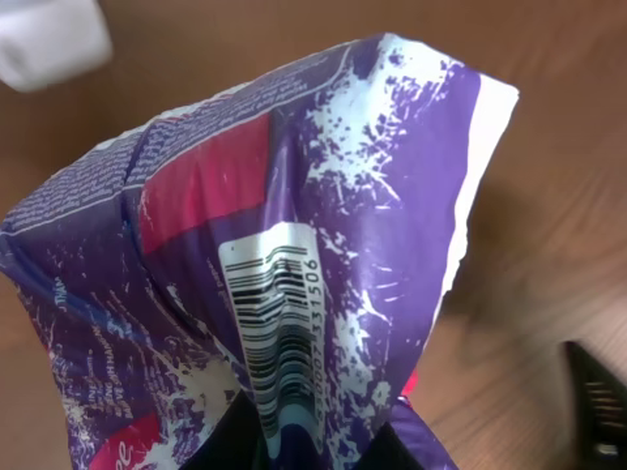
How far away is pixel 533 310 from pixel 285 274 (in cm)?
45.7

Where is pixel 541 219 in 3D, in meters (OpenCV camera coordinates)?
(0.256, -0.017, 0.483)

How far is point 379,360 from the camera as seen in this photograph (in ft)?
0.218

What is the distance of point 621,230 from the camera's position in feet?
1.704

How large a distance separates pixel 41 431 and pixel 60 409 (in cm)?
1.8

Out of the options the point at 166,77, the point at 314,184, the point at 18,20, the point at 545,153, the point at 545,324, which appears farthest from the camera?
the point at 545,153

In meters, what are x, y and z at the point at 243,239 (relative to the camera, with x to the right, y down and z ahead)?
(-0.012, 0.001, 0.071)

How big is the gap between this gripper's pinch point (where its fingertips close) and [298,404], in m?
0.024

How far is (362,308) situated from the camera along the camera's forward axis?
67 millimetres

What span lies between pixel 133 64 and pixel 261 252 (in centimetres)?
37.4

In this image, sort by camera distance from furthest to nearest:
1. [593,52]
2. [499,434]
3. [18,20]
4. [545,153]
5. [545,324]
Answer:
1. [593,52]
2. [545,153]
3. [545,324]
4. [499,434]
5. [18,20]

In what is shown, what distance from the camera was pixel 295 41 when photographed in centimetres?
43.1

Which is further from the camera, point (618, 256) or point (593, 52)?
point (593, 52)

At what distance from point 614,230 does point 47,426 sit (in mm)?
614

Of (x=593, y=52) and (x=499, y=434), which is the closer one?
(x=499, y=434)

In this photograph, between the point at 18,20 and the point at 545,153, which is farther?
the point at 545,153

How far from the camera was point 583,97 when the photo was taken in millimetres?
548

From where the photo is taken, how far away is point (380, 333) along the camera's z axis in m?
0.067

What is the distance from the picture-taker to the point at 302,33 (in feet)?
1.429

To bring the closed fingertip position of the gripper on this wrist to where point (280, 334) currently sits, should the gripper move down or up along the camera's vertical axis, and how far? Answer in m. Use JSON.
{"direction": "up", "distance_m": 0.017}

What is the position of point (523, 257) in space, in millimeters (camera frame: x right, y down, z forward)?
(227, 25, 464)

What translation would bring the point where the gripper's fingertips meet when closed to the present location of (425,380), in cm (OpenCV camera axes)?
(10.8, 10.3, 30.5)

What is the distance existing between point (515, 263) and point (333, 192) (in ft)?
1.468

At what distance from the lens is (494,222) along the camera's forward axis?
462 millimetres

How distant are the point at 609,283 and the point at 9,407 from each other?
1.966ft

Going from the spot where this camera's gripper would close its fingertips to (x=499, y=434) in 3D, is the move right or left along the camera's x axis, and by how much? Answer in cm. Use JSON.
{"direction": "right", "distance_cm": 18.4}

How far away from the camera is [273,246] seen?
0.070 meters
